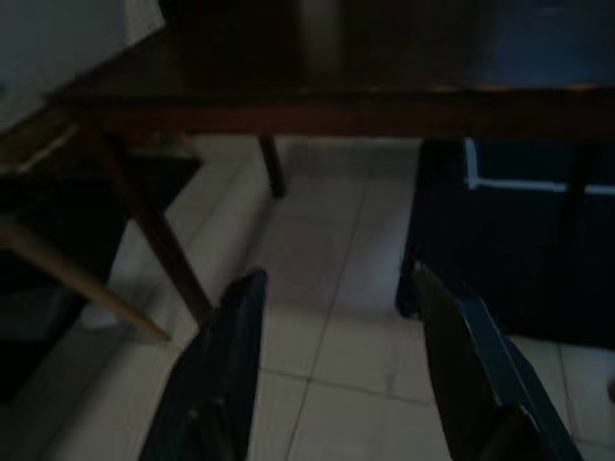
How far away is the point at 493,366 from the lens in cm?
7.0

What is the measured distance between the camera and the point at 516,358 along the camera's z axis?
0.233ft

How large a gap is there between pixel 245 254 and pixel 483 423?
1.14 metres

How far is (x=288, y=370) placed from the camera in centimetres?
89.7

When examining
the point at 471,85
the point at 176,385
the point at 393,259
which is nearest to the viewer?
the point at 176,385

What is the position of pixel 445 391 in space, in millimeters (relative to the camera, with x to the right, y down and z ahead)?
(29, 35, 84)

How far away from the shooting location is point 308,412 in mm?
821

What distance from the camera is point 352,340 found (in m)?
0.92

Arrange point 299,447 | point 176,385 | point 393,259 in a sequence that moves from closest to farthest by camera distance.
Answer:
point 176,385, point 299,447, point 393,259

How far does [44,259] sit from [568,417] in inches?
41.68

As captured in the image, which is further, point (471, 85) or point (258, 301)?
point (471, 85)

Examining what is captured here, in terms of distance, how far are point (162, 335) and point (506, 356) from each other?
1047 millimetres

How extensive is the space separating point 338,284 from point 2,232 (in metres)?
0.74

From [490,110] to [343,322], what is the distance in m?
0.67

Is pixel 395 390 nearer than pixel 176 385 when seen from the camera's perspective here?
No

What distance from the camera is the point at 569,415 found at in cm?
74.0

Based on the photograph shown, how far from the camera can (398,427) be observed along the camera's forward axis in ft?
2.52

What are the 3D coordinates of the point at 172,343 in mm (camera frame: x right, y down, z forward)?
(-356, 292, 1003)

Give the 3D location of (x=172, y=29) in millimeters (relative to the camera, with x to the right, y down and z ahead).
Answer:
(-284, -415, 797)

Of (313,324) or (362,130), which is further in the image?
(313,324)

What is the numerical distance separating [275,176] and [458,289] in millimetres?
1257

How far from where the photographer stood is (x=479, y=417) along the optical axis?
0.231 feet

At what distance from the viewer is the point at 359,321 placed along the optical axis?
95.6cm
